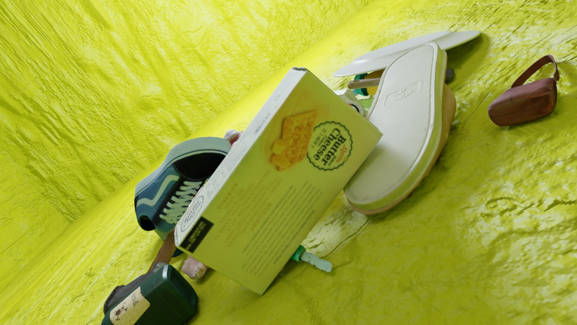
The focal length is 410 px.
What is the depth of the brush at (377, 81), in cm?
59.0
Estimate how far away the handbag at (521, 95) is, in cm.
40.1
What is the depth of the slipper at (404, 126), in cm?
47.0
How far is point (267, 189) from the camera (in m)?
0.391
